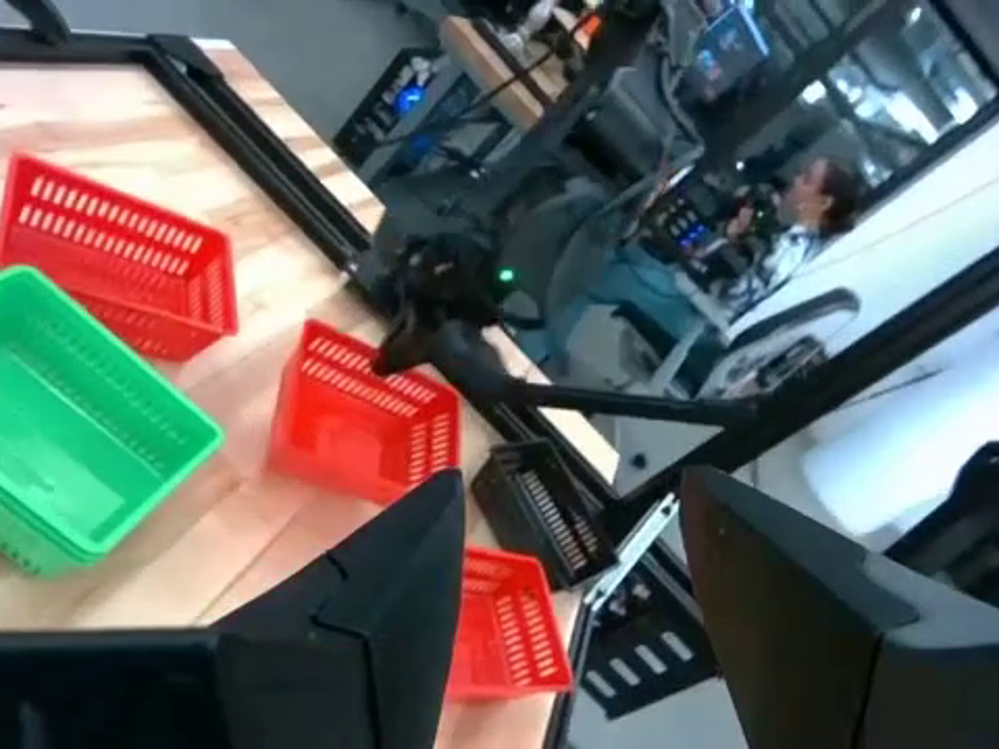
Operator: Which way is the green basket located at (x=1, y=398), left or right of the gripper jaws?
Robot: Left.
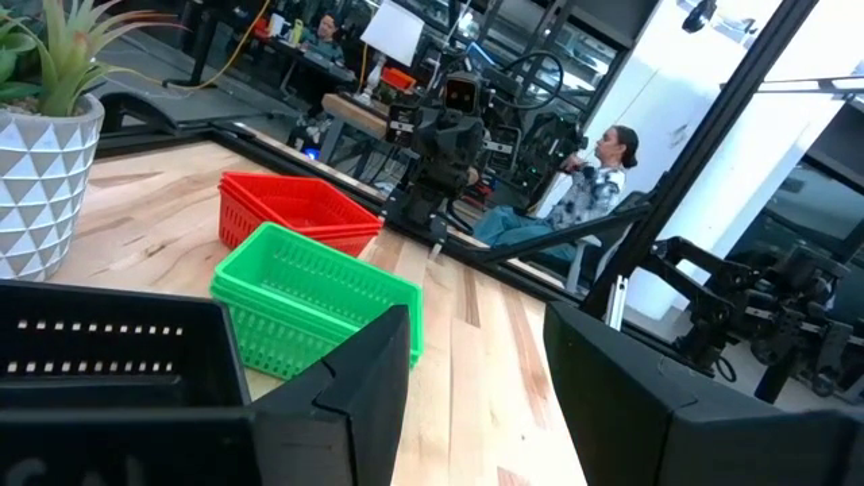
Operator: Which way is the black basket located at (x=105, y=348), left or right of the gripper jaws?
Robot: Left.
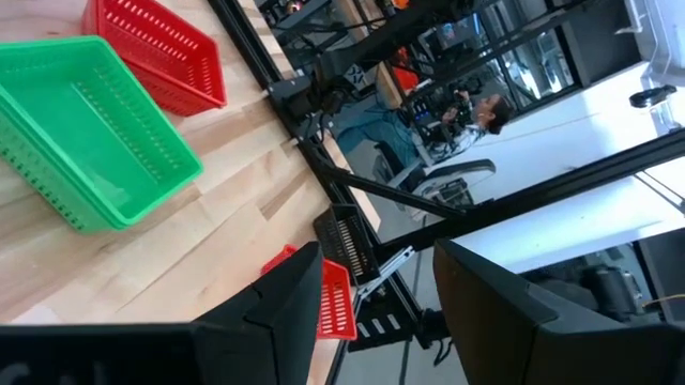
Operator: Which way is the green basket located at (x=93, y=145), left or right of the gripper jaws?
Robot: Left.
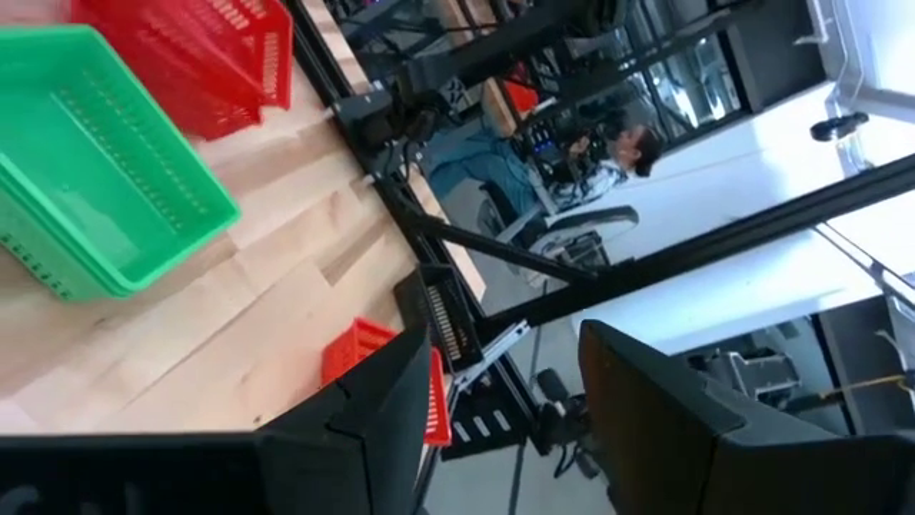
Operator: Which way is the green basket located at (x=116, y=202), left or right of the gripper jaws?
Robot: Left.
